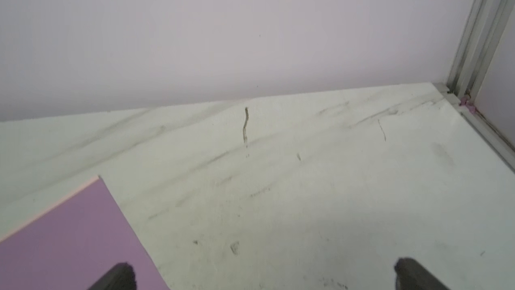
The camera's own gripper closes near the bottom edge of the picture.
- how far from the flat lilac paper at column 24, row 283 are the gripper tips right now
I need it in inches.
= 10.2
